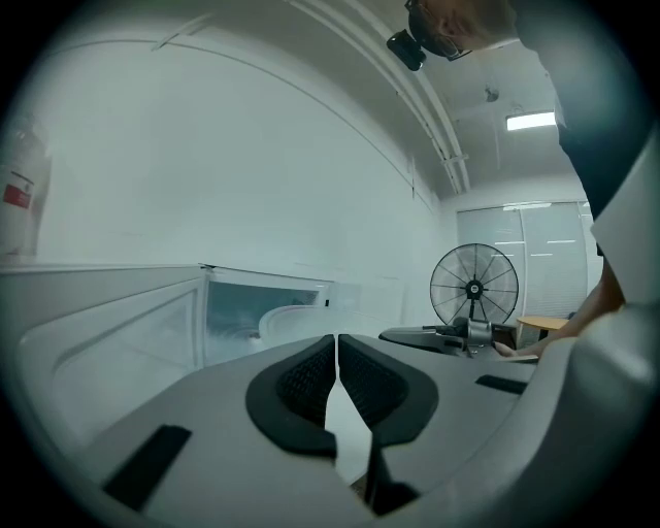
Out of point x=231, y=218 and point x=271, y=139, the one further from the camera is point x=271, y=139.
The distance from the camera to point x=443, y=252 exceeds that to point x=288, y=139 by one hundred forty-eight centimetres.
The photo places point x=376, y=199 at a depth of one hundred six centimetres.
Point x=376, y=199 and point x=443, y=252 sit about one hundred seventy-nine centimetres from each other.
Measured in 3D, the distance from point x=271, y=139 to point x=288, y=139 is nine centimetres.
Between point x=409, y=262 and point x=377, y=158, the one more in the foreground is point x=377, y=158.
